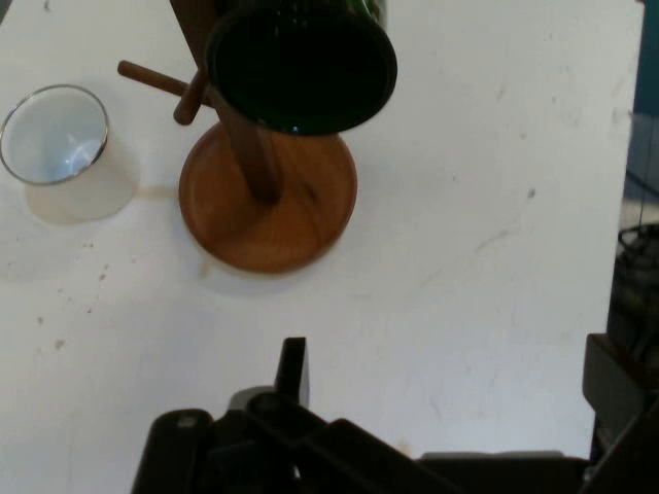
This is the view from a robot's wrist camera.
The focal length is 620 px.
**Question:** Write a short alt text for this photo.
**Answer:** A robot gripper above a white table with a wooden mug stand, a dark green mug and a clear or white cup.

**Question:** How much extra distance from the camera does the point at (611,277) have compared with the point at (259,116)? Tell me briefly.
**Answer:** Roughly 158 mm.

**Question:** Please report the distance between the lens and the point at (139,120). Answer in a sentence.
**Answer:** The camera is 576 mm from the point at (139,120).

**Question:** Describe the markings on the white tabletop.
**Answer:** Small dark specks and scuffs

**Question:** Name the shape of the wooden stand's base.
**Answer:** Round, like a disc

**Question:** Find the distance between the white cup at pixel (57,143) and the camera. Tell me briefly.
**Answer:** Estimated at 528 mm.

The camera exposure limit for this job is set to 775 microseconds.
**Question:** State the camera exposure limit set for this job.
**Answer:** The camera exposure limit is 775 microseconds.

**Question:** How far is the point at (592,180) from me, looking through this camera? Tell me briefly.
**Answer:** Close to 515 mm.

